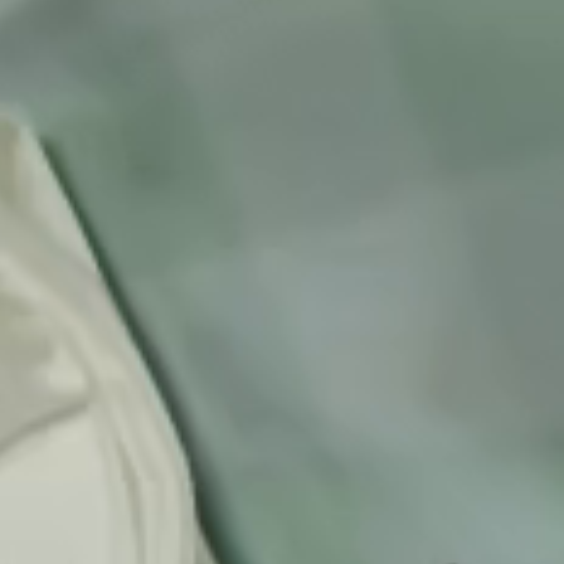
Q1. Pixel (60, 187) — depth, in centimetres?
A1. I'd estimate 23.3cm.

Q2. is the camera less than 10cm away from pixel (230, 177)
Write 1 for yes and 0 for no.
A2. 0

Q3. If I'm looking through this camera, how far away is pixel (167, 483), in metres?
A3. About 0.238m from the camera.

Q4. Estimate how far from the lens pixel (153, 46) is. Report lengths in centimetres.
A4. It's about 20.5cm away.

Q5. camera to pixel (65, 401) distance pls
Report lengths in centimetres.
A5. Depth: 24.9cm.

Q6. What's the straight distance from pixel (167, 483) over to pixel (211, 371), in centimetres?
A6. Approximately 2.9cm.

